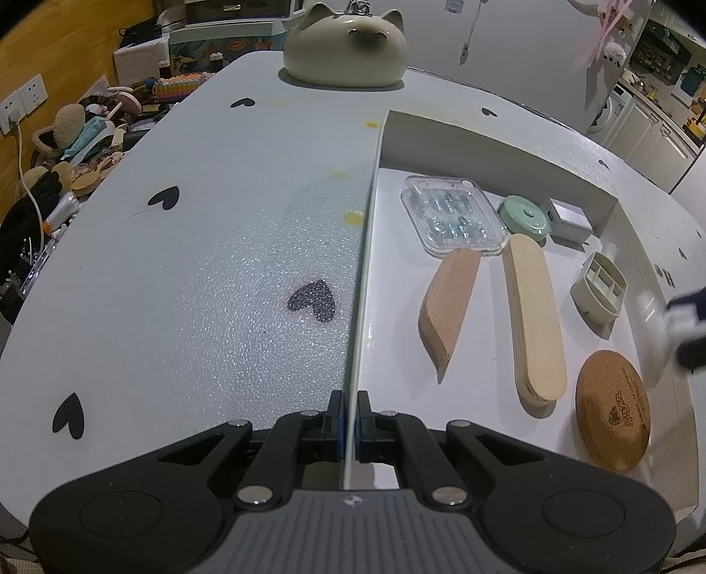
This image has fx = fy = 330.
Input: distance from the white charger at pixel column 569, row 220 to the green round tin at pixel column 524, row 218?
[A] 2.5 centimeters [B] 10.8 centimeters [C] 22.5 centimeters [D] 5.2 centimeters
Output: D
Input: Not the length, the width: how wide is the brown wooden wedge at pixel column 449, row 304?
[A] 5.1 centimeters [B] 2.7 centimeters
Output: B
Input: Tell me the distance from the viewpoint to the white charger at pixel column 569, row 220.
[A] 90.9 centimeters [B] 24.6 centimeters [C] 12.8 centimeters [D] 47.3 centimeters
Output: B
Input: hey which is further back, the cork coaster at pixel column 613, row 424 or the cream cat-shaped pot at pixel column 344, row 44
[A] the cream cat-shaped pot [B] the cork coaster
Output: A
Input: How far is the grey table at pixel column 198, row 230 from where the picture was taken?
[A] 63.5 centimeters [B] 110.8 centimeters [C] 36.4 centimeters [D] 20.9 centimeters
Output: D
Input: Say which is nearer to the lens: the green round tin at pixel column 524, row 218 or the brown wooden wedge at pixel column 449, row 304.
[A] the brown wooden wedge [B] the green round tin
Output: A
